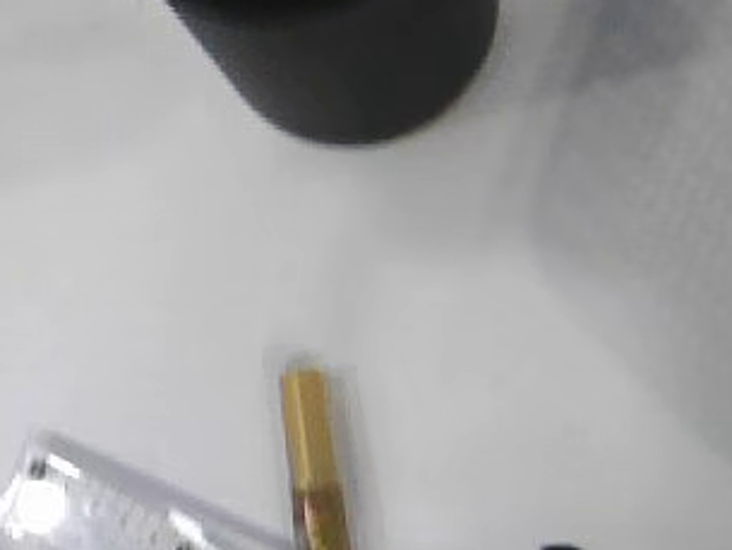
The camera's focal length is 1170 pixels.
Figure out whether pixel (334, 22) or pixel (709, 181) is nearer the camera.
Pixel (334, 22).

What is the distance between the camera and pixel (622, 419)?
30.6 cm.

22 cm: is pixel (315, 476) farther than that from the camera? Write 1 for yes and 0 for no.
1

